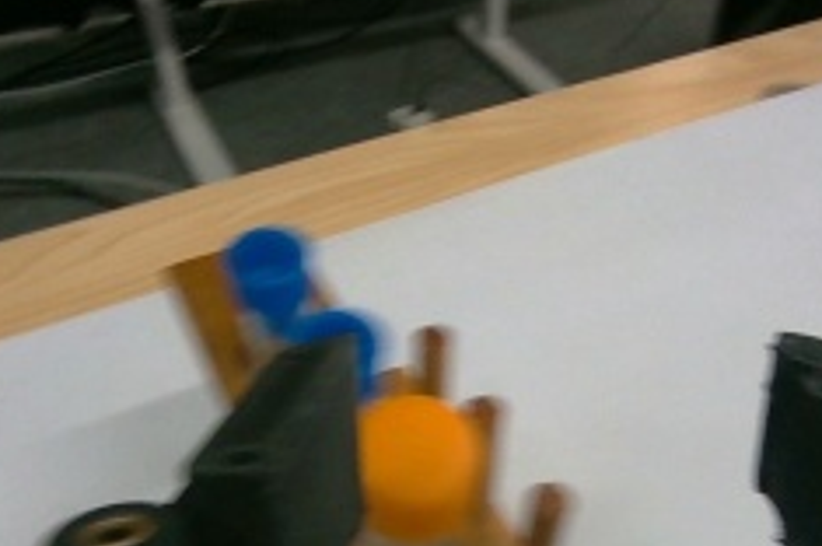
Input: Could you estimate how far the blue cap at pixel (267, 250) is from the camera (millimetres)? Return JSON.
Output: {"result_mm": 150}
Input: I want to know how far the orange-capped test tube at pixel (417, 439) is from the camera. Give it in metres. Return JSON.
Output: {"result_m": 0.11}
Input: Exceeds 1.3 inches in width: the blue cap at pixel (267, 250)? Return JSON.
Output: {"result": false}
